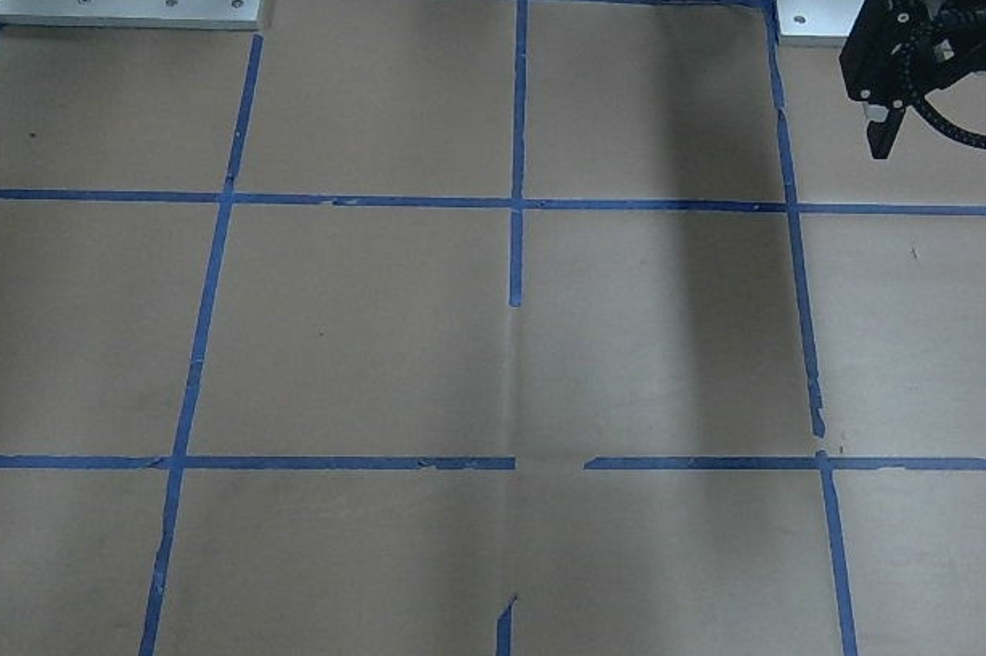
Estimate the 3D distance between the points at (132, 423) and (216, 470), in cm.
7.9
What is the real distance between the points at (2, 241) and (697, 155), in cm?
59.3
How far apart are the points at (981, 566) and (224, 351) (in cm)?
60.6
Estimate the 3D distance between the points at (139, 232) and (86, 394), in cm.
15.1
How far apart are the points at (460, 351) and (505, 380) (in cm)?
4.6
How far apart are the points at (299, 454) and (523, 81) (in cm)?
40.0
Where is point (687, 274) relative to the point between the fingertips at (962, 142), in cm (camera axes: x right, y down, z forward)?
-12.0, 6.3, 34.7
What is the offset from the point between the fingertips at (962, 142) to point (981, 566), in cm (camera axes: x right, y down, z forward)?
8.9, 28.2, 23.3
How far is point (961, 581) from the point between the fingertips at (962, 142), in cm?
37.8
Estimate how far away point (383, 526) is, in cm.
82.7
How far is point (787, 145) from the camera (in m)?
1.018
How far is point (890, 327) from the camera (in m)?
0.932
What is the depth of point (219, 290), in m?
0.914
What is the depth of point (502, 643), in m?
0.786
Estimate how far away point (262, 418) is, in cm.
86.4
